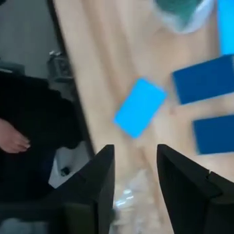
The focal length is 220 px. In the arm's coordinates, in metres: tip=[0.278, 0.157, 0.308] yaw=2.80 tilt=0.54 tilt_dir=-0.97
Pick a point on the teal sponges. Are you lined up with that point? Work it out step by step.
Teal sponges: at (228, 131)
Spot straight below the gripper: (203, 122)
Gap right in the picture ≈ 0.042 m
Gap up in the picture ≈ -0.016 m
Picture right, in the arm's axes = (cos(yaw), sin(yaw)) = (cos(2.80), sin(2.80)) = (-0.942, 0.335)
Picture up, in the arm's axes = (-sin(yaw), cos(yaw)) = (-0.335, -0.942)
Move = gap right * picture right + gap up * picture up = 0.042 * (-0.942, 0.335) + (-0.016) * (-0.335, -0.942) = (-0.034, 0.029) m
Target = tip + move = (0.278, 0.157) + (-0.034, 0.029) = (0.244, 0.186) m
Distance to move = sqrt((-0.034)^2 + 0.029^2) = 0.045 m
Lined up (within 0.02 m)? 0.045 >= 0.02, so no
